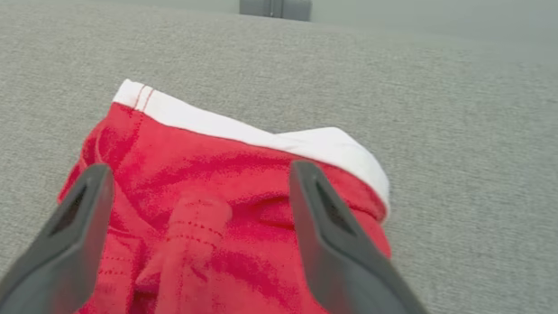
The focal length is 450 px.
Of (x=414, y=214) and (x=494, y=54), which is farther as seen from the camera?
(x=494, y=54)

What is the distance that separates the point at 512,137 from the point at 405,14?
0.41m

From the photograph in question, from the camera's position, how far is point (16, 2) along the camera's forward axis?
0.39m

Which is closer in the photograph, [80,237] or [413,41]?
[80,237]

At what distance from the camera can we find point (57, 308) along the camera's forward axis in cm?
7.0

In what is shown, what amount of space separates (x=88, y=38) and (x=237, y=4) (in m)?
0.39

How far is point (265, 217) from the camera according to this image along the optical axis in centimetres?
19.5

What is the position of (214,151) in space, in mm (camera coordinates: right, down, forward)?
(-30, -3, 203)

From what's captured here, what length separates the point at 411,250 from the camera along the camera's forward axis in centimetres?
24.2

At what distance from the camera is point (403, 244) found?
0.24m

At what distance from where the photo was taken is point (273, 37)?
0.37 m

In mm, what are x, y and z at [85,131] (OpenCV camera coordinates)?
(-125, -16, 273)

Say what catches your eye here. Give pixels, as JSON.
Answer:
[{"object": "garment", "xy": [209, 267]}]

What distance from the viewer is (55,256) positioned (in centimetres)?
7.5

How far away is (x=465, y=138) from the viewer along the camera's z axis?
297 millimetres

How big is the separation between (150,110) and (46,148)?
0.312 feet

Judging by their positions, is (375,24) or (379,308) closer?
(379,308)

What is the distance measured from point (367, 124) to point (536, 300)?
0.12 metres
